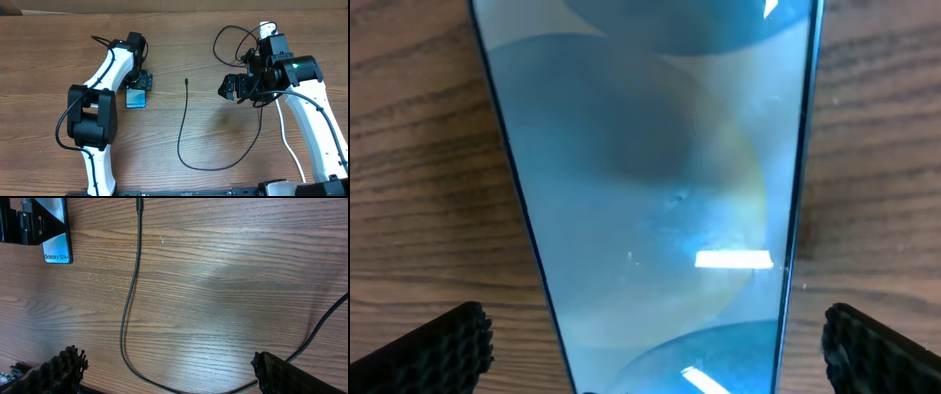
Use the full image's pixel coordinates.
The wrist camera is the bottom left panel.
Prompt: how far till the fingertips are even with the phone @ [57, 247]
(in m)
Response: around 0.292 meters

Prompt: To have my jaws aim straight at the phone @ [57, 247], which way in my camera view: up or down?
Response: up

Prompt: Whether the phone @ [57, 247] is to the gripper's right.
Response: no

